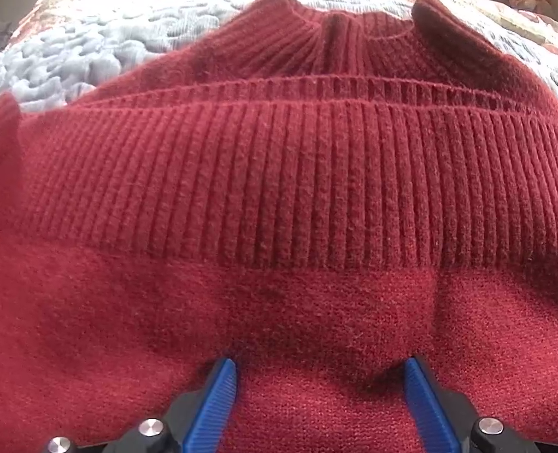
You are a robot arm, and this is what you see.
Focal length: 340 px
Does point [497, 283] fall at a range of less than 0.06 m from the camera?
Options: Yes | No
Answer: No
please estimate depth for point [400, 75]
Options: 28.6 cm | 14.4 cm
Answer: 14.4 cm
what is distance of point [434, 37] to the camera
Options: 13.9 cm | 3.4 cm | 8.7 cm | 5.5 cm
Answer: 13.9 cm
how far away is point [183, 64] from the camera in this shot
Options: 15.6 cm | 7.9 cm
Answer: 15.6 cm
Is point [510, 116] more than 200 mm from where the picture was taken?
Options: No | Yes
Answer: No
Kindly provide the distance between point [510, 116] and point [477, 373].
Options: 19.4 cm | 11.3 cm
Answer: 11.3 cm
